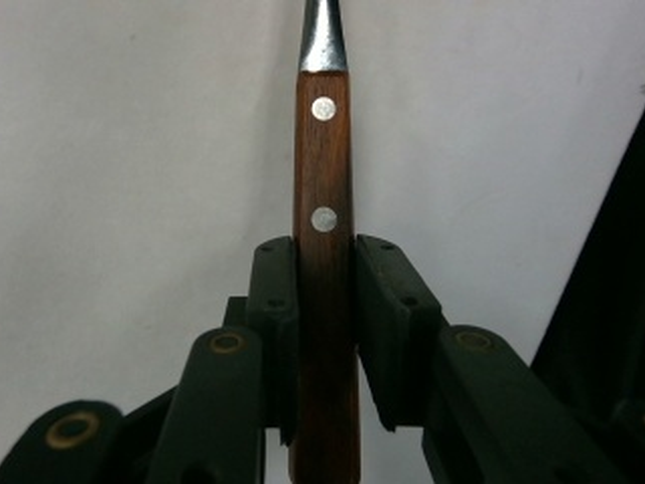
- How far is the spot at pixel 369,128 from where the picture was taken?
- 0.128 m.
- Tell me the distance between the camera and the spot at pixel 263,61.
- 0.126 m.
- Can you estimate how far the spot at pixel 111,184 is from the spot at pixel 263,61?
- 0.056 m.
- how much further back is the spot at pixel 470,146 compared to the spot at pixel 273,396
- 0.061 m.
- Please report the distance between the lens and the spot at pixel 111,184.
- 0.120 m.
